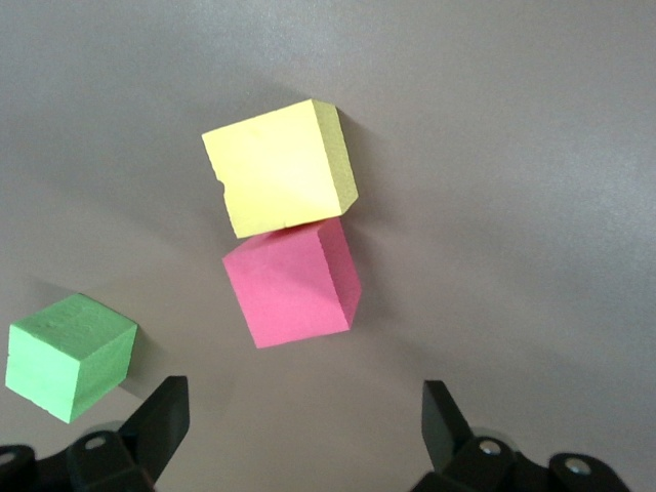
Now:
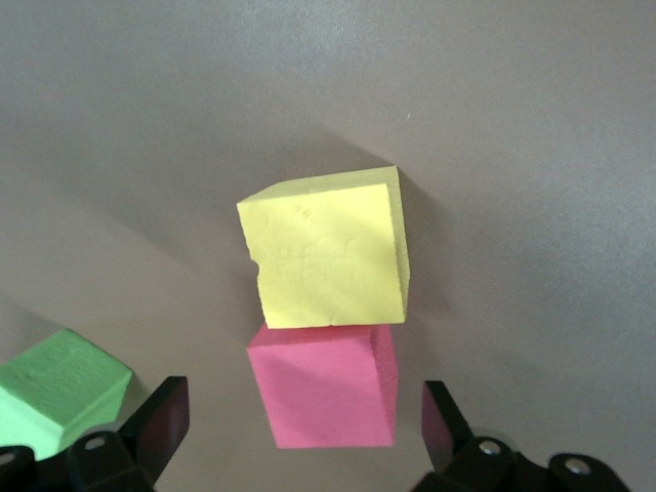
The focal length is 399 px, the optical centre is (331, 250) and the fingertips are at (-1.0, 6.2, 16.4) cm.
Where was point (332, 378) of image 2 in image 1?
[293, 274]
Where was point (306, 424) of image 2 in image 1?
[277, 320]
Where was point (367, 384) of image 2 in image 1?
[321, 275]
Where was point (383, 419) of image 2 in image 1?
[339, 305]
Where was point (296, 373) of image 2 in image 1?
[264, 274]
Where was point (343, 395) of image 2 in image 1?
[304, 288]
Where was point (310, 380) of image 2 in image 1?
[275, 279]
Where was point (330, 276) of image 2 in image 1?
[280, 185]
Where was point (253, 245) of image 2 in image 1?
[218, 167]
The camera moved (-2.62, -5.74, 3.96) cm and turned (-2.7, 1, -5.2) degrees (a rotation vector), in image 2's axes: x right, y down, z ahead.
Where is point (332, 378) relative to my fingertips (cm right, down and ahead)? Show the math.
Match in image 1: (293, 274)
Lens distortion: small
Corrected for the turn = (293, 274) rotated by (2.7, -1, 5.2) degrees = (285, 251)
Shift in y = 251 − 378 = -127 px
Pixels from centre = 251 − 250 = 1 px
Depth = (focal length × move down − pixels from centre × move ahead) ÷ shift = (399 × (-5.74) − 1 × 3.96) ÷ (-127) = (-2290.26 − 3.96) ÷ (-127) = -2294.22 ÷ (-127) = 18.1 cm
Right of the camera = (x − centre x) × depth ÷ focal length = (332 − 331) × 18.1 ÷ 399 = 0.0 cm
Down from the camera = (y − centre y) × depth ÷ focal length = (378 − 250) × 18.1 ÷ 399 = 5.8 cm
Offset = (right, down, depth) − fingertips = (0.0, 5.8, 18.1) − (-1.0, 6.2, 16.4) = (1.0, -0.4, 1.7) cm
Would the fingertips close on that exact spot? no
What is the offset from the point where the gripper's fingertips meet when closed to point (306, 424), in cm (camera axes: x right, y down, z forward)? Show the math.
Match in image 1: (277, 320)
Lens distortion: small
Corrected for the turn = (277, 320) rotated by (2.7, -1, 5.2) degrees = (265, 295)
Shift in y = 295 − 424 = -129 px
Pixels from centre = 295 − 250 = 45 px
Depth = (focal length × move down − pixels from centre × move ahead) ÷ shift = (399 × (-5.74) − 45 × 3.96) ÷ (-129) = (-2290.26 − 178.2) ÷ (-129) = -2468.46 ÷ (-129) = 19.1 cm
Right of the camera = (x − centre x) × depth ÷ focal length = (306 − 331) × 19.1 ÷ 399 = -1.2 cm
Down from the camera = (y − centre y) × depth ÷ focal length = (424 − 250) × 19.1 ÷ 399 = 8.3 cm
Offset = (right, down, depth) − fingertips = (-1.2, 8.3, 19.1) − (-1.0, 6.2, 16.4) = (-0.2, 2.1, 2.7) cm
Would the fingertips close on that exact spot? no
